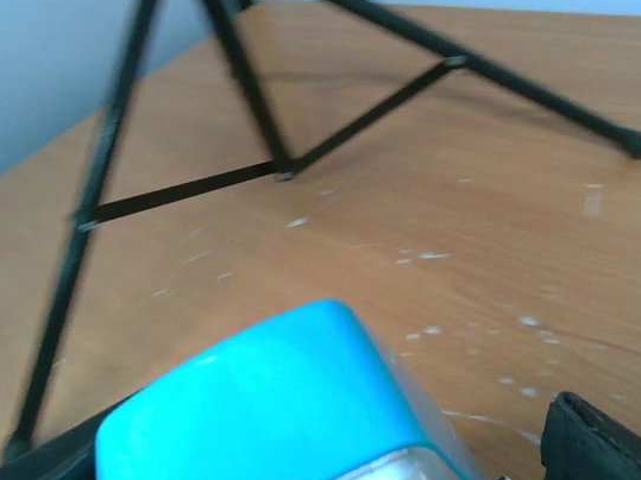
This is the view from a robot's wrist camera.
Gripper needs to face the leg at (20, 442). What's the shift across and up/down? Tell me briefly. Correction is 204 mm to the left and 155 mm down.
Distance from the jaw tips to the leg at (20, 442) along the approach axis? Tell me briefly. About 115 mm.
